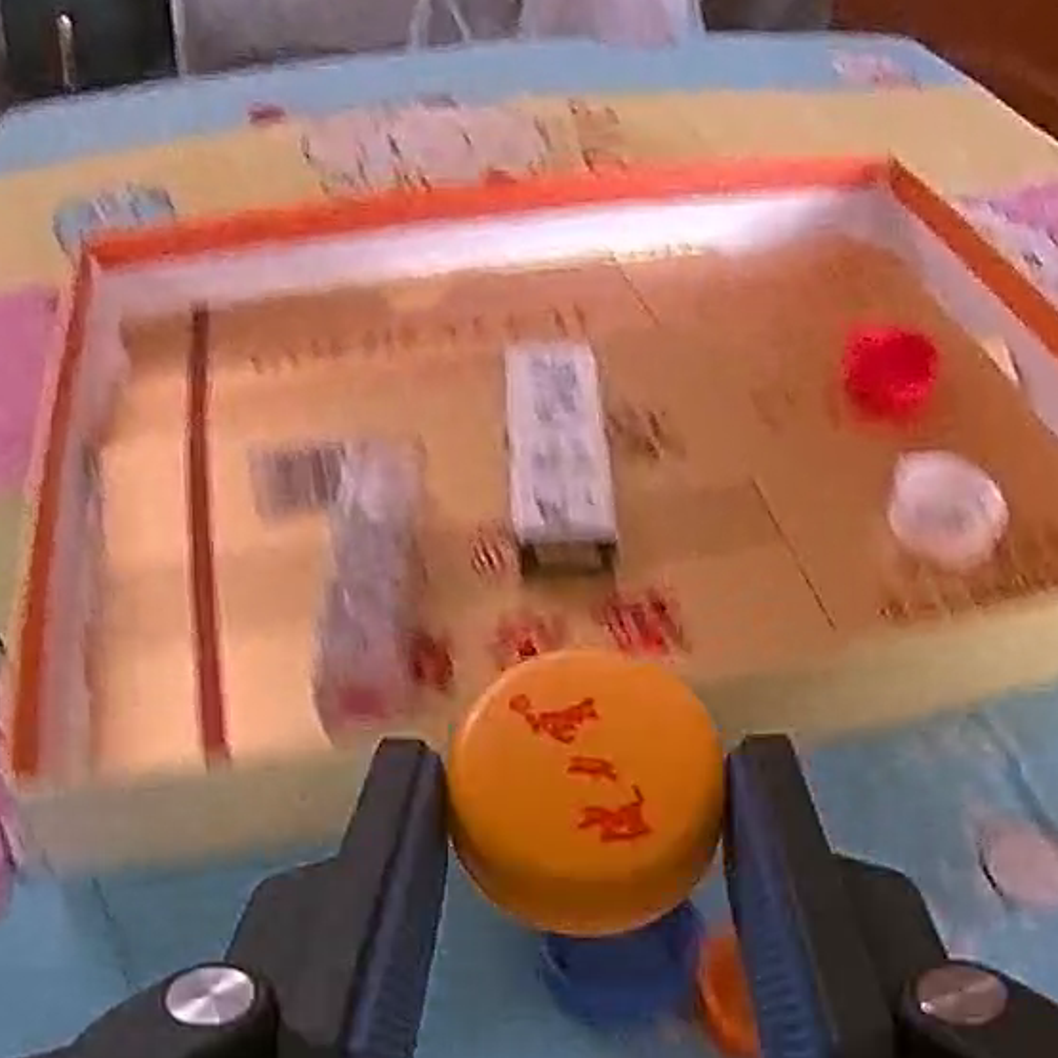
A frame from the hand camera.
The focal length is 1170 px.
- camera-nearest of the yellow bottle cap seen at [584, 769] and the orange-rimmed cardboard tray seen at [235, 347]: the yellow bottle cap
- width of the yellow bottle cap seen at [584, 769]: 2.7 centimetres
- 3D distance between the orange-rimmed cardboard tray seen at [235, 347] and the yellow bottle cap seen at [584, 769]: 28.2 centimetres
